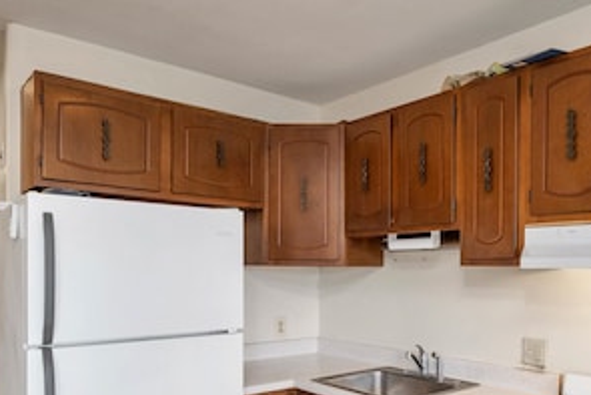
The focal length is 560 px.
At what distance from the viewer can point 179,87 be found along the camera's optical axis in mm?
3195

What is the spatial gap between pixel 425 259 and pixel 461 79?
0.98 m

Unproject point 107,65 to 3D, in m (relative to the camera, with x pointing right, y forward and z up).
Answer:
(-0.89, 2.96, 0.62)

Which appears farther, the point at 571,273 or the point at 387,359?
the point at 387,359

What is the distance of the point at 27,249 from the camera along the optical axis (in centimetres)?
198

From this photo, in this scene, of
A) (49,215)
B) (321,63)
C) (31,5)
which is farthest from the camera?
(321,63)

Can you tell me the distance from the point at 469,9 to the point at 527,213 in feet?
2.94

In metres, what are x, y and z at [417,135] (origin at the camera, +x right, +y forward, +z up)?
(0.59, 2.65, 0.28)

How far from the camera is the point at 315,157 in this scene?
3088mm

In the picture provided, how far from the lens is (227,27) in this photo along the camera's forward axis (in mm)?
2660

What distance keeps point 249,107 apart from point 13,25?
124cm

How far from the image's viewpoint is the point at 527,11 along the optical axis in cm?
234

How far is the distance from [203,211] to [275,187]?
811 mm

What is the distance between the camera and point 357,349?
10.7 feet

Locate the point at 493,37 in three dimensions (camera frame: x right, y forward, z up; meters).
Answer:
(0.94, 2.61, 0.73)

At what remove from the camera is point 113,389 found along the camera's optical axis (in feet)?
6.74

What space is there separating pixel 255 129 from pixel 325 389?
4.63 ft

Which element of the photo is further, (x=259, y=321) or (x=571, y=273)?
(x=259, y=321)

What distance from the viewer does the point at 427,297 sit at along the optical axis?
289 cm

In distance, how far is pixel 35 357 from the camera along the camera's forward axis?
1.94m

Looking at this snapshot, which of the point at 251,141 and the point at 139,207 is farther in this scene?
the point at 251,141

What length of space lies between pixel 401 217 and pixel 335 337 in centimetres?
116

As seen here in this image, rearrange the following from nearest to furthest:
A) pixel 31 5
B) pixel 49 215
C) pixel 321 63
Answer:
1. pixel 49 215
2. pixel 31 5
3. pixel 321 63
